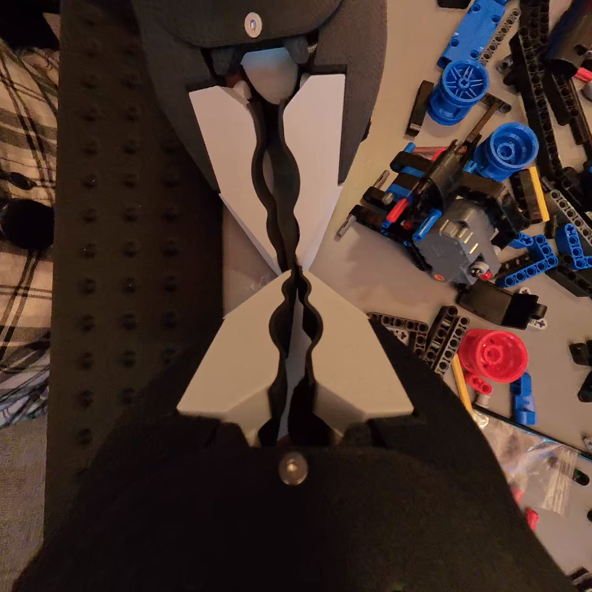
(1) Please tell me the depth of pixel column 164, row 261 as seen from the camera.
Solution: About 15.0 centimetres.
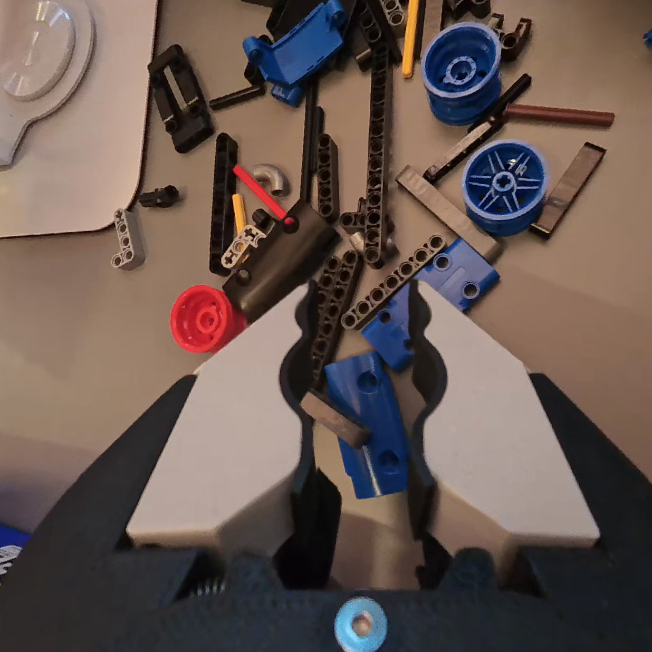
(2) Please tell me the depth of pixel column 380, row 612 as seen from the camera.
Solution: About 5.0 centimetres.
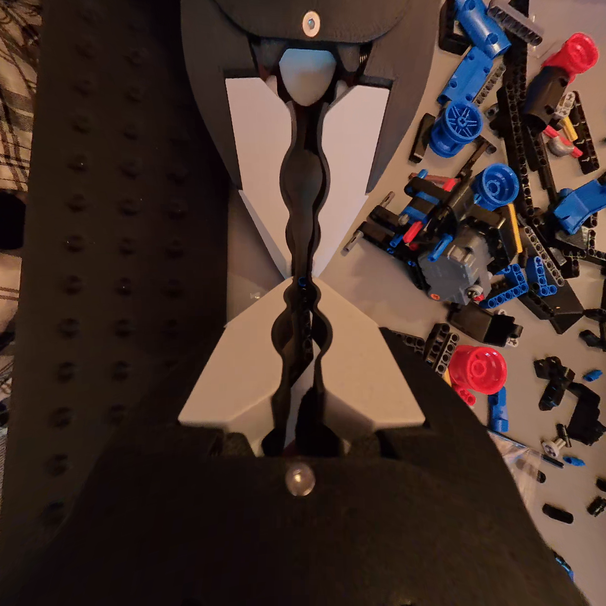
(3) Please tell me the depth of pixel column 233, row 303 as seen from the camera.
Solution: About 16.3 centimetres.
